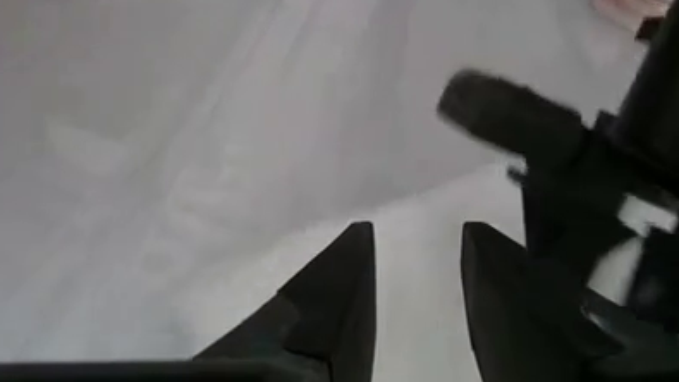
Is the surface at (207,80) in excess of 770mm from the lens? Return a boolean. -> False
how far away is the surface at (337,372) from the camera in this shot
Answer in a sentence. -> The camera sees the surface at (337,372) at a depth of 64mm.
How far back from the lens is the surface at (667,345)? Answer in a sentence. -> The surface at (667,345) sits 61mm from the camera.
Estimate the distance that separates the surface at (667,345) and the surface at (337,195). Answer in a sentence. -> The distance from the surface at (667,345) to the surface at (337,195) is 305mm.
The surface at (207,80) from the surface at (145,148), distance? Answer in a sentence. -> distance from the surface at (207,80) to the surface at (145,148) is roughly 69mm
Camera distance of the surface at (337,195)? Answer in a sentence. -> The surface at (337,195) sits 364mm from the camera.
